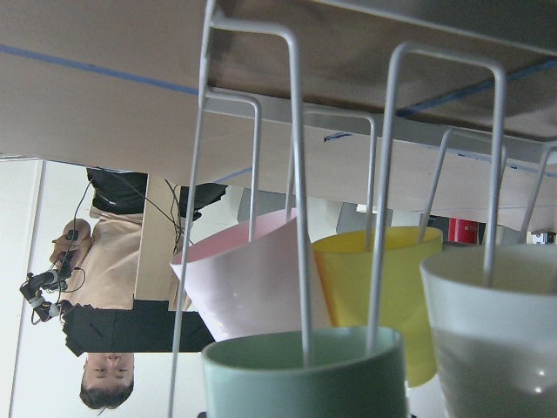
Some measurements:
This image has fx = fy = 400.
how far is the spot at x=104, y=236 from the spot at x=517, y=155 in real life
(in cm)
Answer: About 161.1 cm
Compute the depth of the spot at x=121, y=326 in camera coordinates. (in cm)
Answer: About 117.0 cm
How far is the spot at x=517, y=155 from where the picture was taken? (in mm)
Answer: About 257 mm
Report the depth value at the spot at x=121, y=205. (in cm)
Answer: About 155.8 cm
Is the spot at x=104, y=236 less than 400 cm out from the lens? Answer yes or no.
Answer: Yes
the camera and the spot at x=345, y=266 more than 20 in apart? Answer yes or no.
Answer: No
